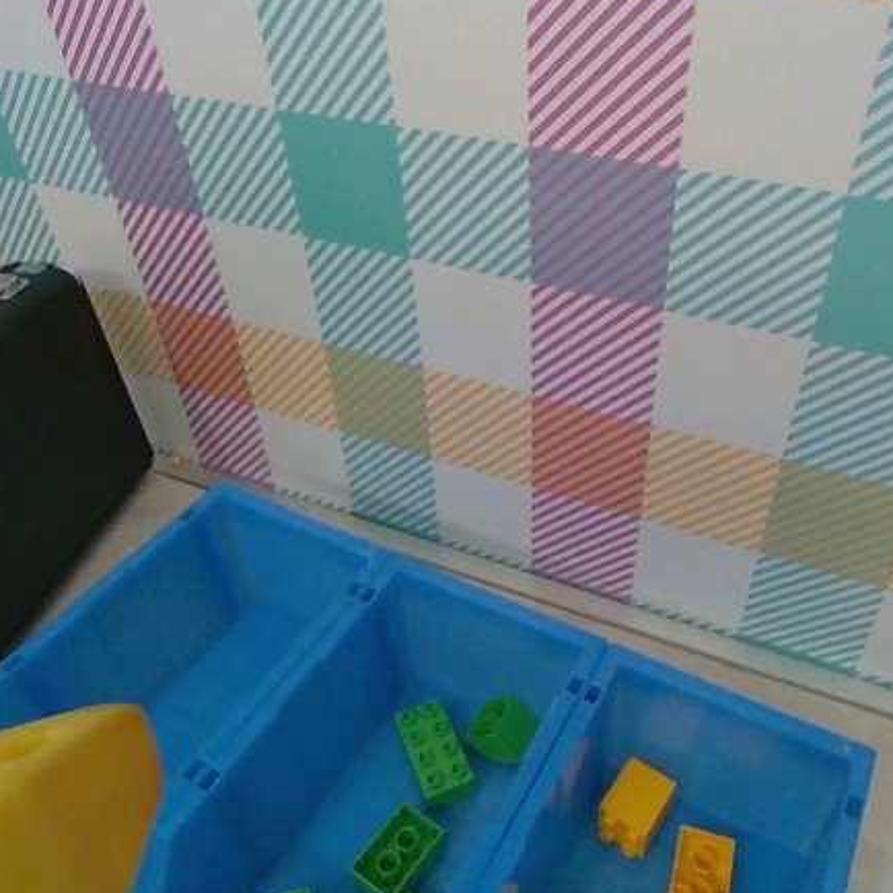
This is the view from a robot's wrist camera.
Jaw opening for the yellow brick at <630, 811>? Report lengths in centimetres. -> That'd be about 3.3 cm.
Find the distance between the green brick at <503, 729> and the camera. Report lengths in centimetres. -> I'd say 52.4 cm.
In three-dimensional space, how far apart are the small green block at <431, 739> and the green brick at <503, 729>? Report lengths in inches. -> ~1.9 in
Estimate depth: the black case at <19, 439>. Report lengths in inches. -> Around 22.7 in.
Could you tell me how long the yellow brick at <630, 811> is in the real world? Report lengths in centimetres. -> I'd say 4.8 cm.
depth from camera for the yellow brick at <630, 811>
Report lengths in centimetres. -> Close to 47.6 cm.
